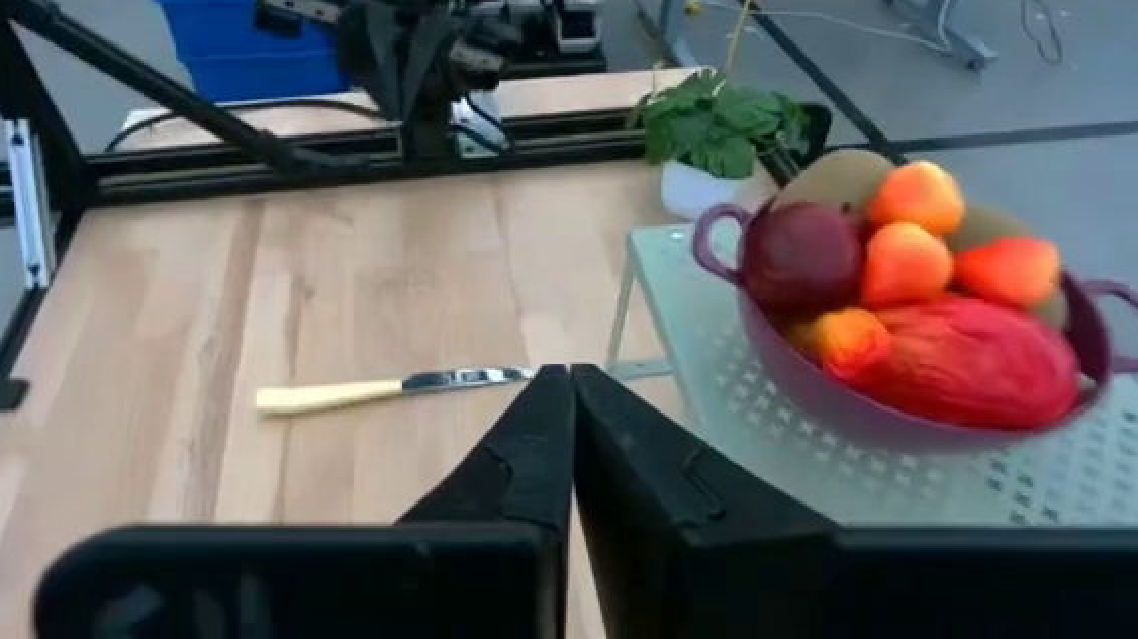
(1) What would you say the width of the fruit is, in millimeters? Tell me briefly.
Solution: 32 mm or so.
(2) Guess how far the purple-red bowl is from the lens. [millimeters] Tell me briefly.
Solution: Close to 258 mm.
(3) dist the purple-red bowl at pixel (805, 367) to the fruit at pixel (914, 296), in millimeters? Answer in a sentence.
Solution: They're about 52 mm apart.
